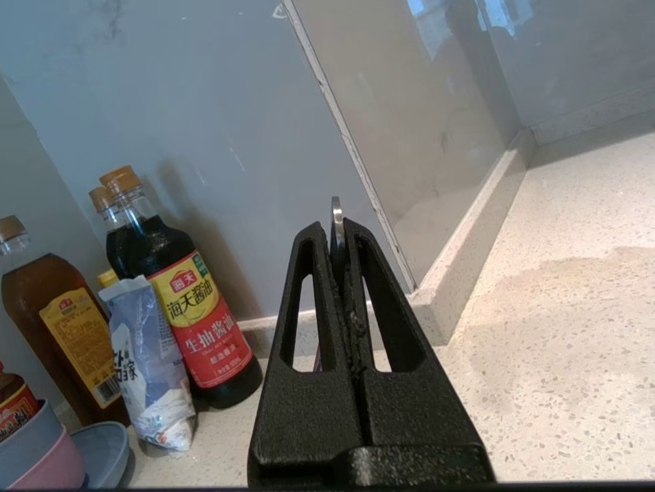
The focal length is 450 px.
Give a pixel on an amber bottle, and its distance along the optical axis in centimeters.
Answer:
[56,321], 46.0 centimeters

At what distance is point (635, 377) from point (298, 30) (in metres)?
0.322

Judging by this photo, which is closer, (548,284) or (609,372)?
(609,372)

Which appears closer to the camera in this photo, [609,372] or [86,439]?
[609,372]

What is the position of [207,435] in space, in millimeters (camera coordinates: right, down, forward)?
(-112, 176, 403)

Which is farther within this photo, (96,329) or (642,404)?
(96,329)

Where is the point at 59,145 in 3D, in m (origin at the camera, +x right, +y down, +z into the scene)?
(-0.351, -0.131, 0.560)

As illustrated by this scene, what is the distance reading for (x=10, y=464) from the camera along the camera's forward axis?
33.1cm

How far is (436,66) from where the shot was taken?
0.569 metres

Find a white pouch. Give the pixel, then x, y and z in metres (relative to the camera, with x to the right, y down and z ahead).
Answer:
[146, 362], at (-0.168, 0.108, 0.401)

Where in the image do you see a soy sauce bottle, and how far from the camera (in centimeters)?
(183, 301), 41.4 centimeters

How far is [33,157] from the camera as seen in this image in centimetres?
56.8

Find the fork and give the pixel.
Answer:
(335,221)

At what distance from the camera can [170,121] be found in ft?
1.453

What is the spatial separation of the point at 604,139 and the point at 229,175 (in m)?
0.642

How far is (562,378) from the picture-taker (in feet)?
0.939

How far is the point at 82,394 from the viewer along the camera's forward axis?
1.560 ft

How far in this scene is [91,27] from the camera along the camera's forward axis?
44.1cm

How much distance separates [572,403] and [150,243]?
0.356m

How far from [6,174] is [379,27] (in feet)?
1.595

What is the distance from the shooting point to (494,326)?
374 millimetres
